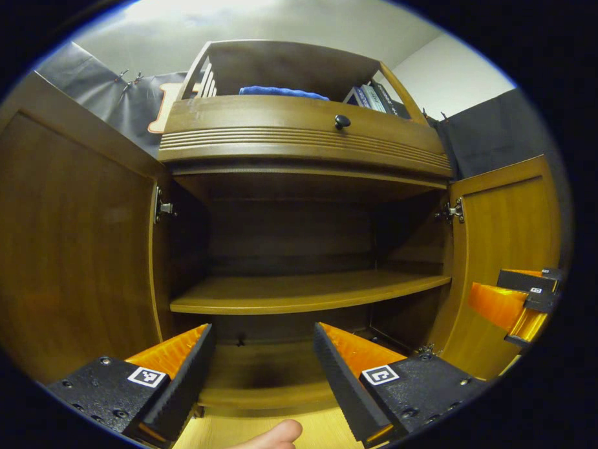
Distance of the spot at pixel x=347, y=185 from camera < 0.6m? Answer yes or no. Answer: Yes
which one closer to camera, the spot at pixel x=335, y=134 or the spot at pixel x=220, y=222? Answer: spot at pixel x=335, y=134
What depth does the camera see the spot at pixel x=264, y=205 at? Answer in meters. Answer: 0.559
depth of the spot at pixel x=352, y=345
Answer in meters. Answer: 0.109
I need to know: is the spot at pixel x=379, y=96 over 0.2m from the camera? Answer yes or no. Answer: Yes
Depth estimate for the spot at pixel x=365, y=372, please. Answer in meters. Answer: 0.069
